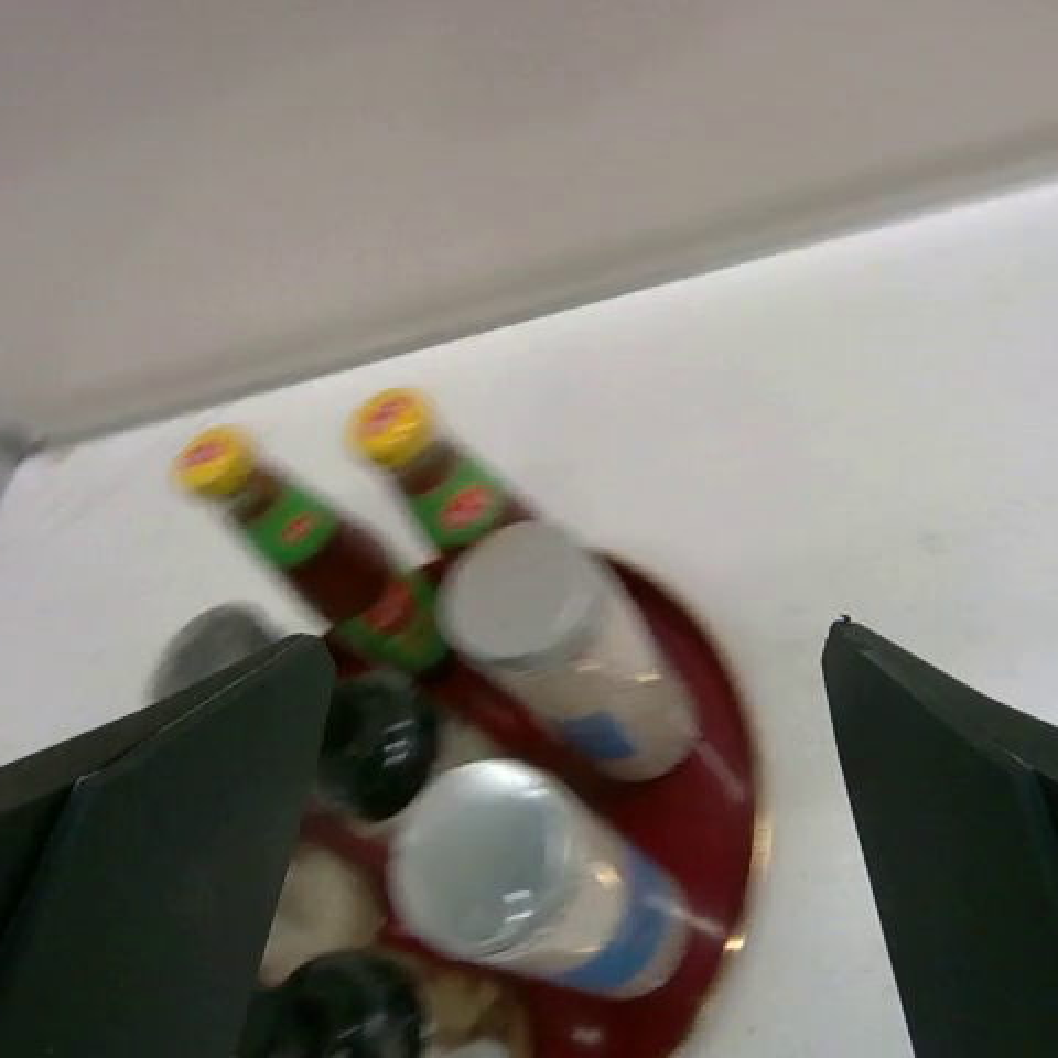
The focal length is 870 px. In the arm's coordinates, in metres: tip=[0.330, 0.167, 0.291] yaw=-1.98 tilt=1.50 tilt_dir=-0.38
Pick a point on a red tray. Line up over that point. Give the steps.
Red tray: pixel (695, 816)
Spot straight below the gripper: (830, 944)
Offset right in the picture: about -0.052 m
Offset up in the picture: about 0.058 m
Picture right, in the arm's axes = (cos(yaw), sin(yaw)) = (cos(-1.98), sin(-1.98)) = (-0.398, -0.917)
Picture up, in the arm's axes = (-sin(yaw), cos(yaw)) = (0.917, -0.398)
Move = offset right * picture right + offset up * picture up = -0.052 * (-0.398, -0.917) + 0.058 * (0.917, -0.398) = (0.074, 0.025) m
Target = tip + move = (0.330, 0.167) + (0.074, 0.025) = (0.404, 0.192) m
Distance to move = sqrt(0.074^2 + 0.025^2) = 0.078 m
Already lined up (within 0.02 m)? 0.078 >= 0.02, so no
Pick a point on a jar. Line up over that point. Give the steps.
Jar: pixel (534, 611)
Spot straight below the gripper: (830, 944)
Offset right in the picture: about -0.065 m
Offset up in the picture: about 0.086 m
Picture right, in the arm's axes = (cos(yaw), sin(yaw)) = (cos(-1.98), sin(-1.98)) = (-0.398, -0.917)
Picture up, in the arm's axes = (-sin(yaw), cos(yaw)) = (0.917, -0.398)
Move = offset right * picture right + offset up * picture up = -0.065 * (-0.398, -0.917) + 0.086 * (0.917, -0.398) = (0.105, 0.025) m
Target = tip + move = (0.330, 0.167) + (0.105, 0.025) = (0.435, 0.192) m
Distance to move = sqrt(0.105^2 + 0.025^2) = 0.108 m
Already lined up (within 0.02 m)? 0.108 >= 0.02, so no
